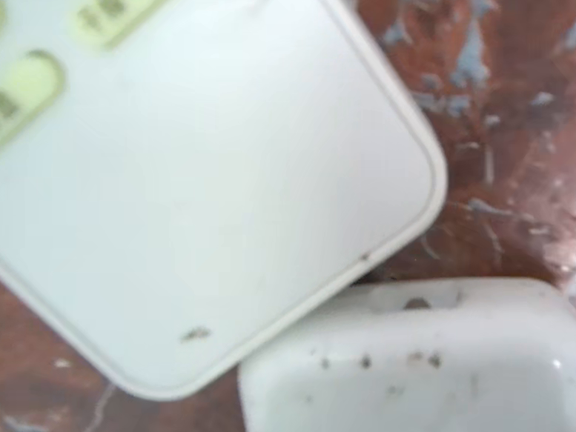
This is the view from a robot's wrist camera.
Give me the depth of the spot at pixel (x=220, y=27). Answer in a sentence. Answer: The distance between the lens and the spot at pixel (x=220, y=27) is 2.4in.
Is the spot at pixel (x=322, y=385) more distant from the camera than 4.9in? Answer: No
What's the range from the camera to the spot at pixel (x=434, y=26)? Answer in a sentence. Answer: The camera depth at the spot at pixel (x=434, y=26) is 2.7in.
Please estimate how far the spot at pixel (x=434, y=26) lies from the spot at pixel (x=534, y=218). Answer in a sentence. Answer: A straight line from the spot at pixel (x=434, y=26) to the spot at pixel (x=534, y=218) would be 1.3in long.
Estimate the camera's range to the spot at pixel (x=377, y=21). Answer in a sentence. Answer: From the lens, the spot at pixel (x=377, y=21) is about 2.7in away.
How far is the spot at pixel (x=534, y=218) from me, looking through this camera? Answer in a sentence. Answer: The range from the camera to the spot at pixel (x=534, y=218) is 2.9in.
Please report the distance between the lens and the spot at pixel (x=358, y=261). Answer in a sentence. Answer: Looking through the camera, the spot at pixel (x=358, y=261) is about 2.7in away.
